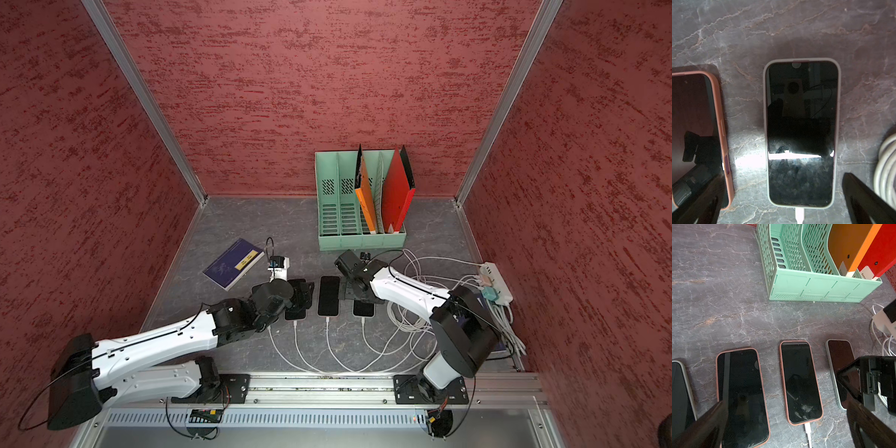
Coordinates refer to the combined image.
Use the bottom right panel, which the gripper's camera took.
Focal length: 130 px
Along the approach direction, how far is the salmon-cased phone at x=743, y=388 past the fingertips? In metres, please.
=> 0.093 metres
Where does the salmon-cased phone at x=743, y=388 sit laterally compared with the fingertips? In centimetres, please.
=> left 7.6 centimetres
